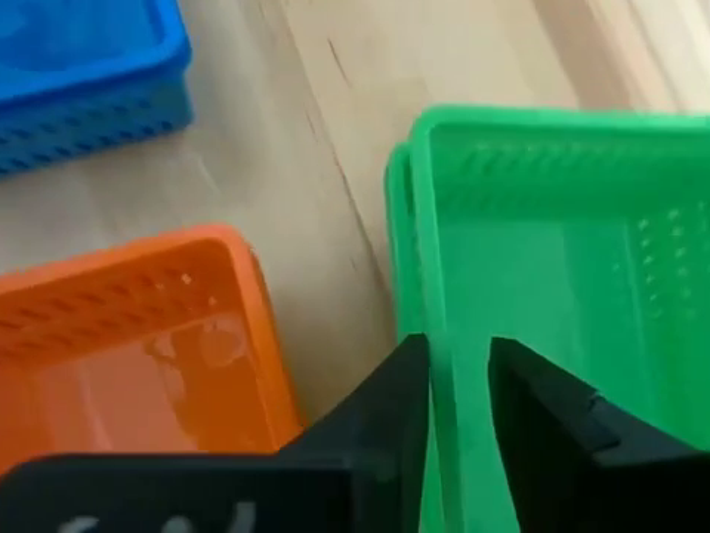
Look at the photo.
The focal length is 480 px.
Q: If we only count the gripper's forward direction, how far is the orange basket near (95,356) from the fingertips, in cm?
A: The orange basket near (95,356) is 5.3 centimeters ahead.
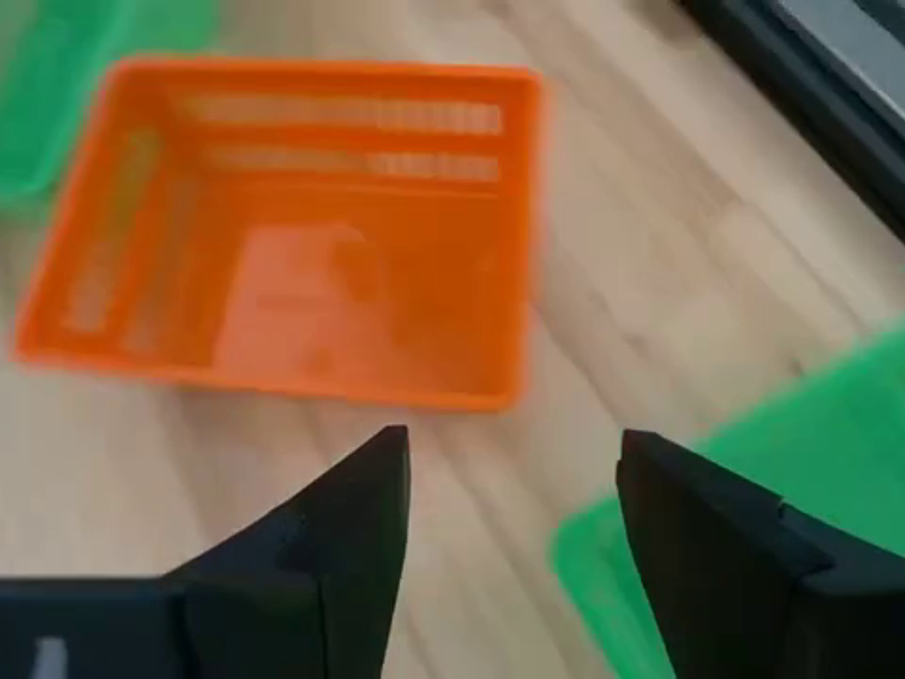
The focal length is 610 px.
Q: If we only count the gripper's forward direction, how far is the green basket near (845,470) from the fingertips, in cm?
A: The green basket near (845,470) is 8.2 centimeters ahead.
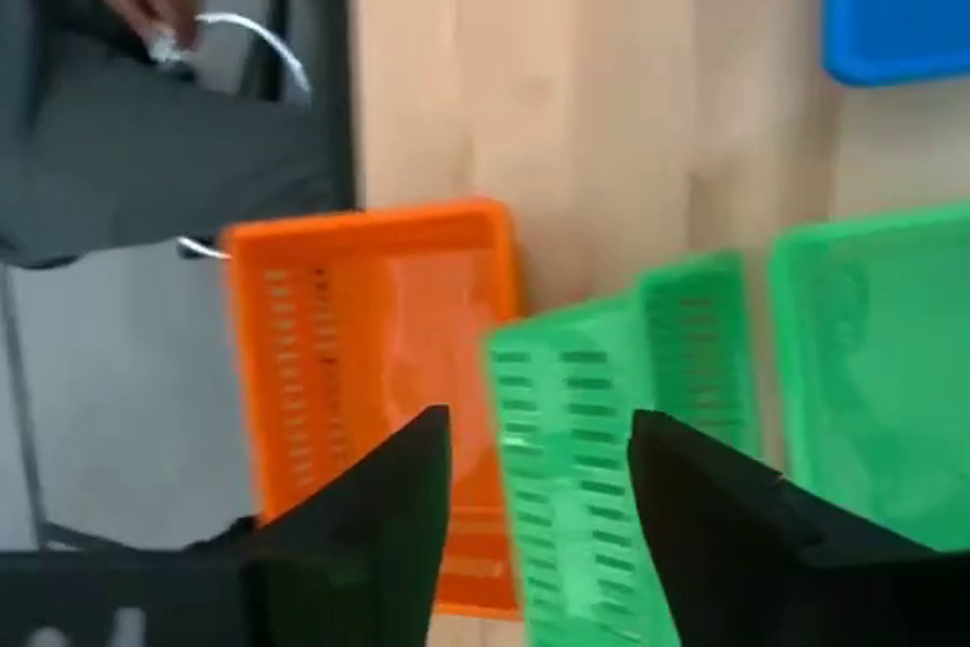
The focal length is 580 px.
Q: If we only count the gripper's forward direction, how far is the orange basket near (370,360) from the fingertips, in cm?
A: The orange basket near (370,360) is 15.2 centimeters ahead.
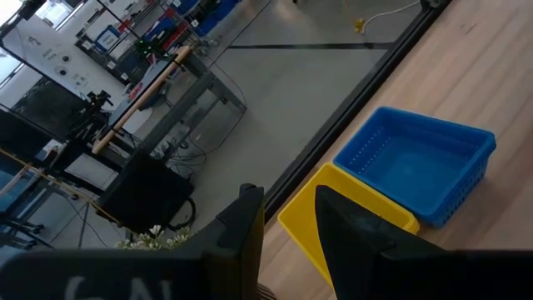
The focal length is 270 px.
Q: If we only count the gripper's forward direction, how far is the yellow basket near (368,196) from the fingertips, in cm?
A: The yellow basket near (368,196) is 21.8 centimeters ahead.
